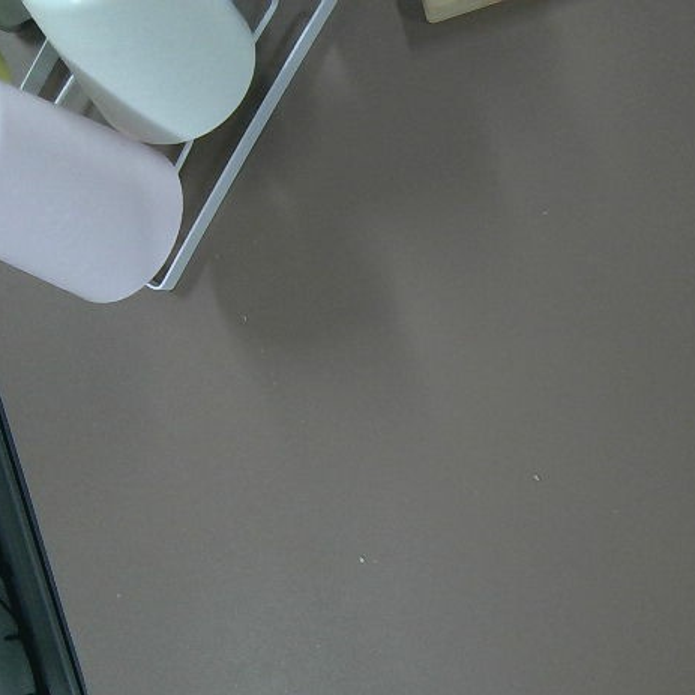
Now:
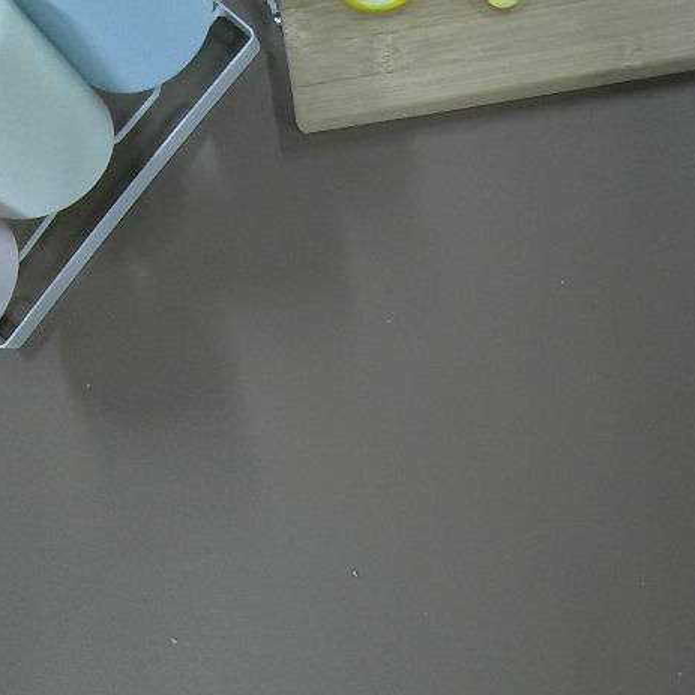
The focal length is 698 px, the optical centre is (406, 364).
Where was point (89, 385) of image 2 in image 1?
[245, 317]
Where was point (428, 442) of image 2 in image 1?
[599, 334]
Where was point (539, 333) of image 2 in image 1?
out of view
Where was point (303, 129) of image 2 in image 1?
[431, 19]
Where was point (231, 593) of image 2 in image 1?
[413, 508]
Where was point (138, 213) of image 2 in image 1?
[271, 135]
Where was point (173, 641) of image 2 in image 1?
[360, 560]
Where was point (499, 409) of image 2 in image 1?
[673, 291]
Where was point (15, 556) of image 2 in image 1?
[198, 492]
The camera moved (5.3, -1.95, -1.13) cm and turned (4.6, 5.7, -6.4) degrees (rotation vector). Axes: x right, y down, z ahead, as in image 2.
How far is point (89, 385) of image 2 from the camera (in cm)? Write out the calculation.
Match in image 1: (245, 317)
Lens distortion: small
With the camera's turn undone = (245, 317) rotated by (-4.6, -5.7, 6.4) degrees = (174, 350)
Parallax in x = 174 - 89 = 85 px
Pixels from centre = 174 - 406 = -232 px
Depth = (focal length · move right - pixels from centre · move ahead) / parallax = (698 · 5.3 - (-232) · (-1.13)) / 85 = (3699.4 - 262.16) / 85 = 3437.24 / 85 = 40.4 cm
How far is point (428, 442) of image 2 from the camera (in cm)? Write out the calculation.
Match in image 1: (599, 334)
Lens distortion: small
With the camera's turn undone = (599, 334) rotated by (-4.6, -5.7, 6.4) degrees = (525, 407)
Parallax in x = 525 - 428 = 97 px
Pixels from centre = 525 - 406 = 119 px
Depth = (focal length · move right - pixels from centre · move ahead) / parallax = (698 · 5.3 - 119 · (-1.13)) / 97 = (3699.4 - (-134.47)) / 97 = 3833.87 / 97 = 39.5 cm
